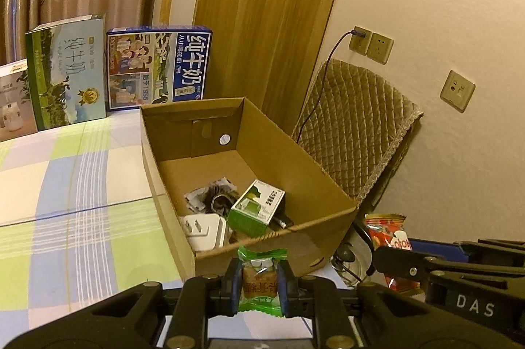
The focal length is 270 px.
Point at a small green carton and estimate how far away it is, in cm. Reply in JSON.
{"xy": [255, 207], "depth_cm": 39.0}
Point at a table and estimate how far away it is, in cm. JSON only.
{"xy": [50, 194], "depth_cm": 39.1}
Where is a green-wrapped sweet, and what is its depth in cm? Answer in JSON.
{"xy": [259, 283], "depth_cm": 12.8}
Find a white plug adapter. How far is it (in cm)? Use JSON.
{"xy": [204, 231], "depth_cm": 32.4}
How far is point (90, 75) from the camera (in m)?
0.506
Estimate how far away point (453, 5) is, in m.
0.442
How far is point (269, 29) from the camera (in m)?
0.769
